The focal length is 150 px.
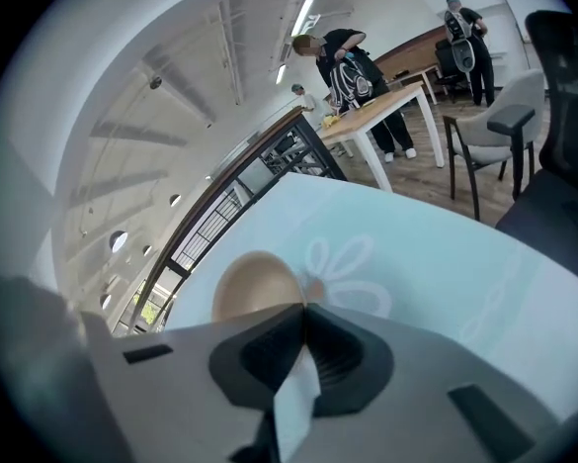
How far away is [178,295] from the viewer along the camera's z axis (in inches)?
30.33

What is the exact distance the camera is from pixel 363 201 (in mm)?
198

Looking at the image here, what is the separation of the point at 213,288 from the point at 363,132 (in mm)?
961

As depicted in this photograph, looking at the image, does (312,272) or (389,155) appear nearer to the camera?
(312,272)

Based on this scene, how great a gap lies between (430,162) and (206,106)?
19.750 ft

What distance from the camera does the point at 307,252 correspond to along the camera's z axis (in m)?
0.212

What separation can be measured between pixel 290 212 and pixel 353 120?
0.907 meters

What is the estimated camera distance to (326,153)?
2.753ft

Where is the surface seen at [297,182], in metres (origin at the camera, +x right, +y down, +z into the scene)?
(0.029, -0.167, 0.493)

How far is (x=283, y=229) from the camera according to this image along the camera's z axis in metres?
0.326

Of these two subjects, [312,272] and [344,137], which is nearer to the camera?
[312,272]

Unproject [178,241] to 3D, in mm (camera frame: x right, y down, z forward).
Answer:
(-727, 68, 874)

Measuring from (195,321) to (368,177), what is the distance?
2.123 metres

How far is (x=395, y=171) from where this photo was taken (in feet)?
4.479

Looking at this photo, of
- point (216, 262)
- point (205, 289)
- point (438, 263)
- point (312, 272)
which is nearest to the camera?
point (438, 263)

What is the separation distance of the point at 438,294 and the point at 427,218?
3.00 inches

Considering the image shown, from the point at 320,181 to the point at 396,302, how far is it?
1.067 feet

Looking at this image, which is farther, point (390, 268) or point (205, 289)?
point (205, 289)

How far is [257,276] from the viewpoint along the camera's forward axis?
0.148 metres

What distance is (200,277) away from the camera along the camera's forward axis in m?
0.605

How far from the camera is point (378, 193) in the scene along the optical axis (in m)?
0.184

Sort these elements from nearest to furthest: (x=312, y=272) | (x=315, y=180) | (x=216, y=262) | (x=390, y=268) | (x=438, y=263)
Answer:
(x=438, y=263) → (x=390, y=268) → (x=312, y=272) → (x=315, y=180) → (x=216, y=262)

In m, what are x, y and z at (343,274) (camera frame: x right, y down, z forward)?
(0.056, 0.045, 0.146)
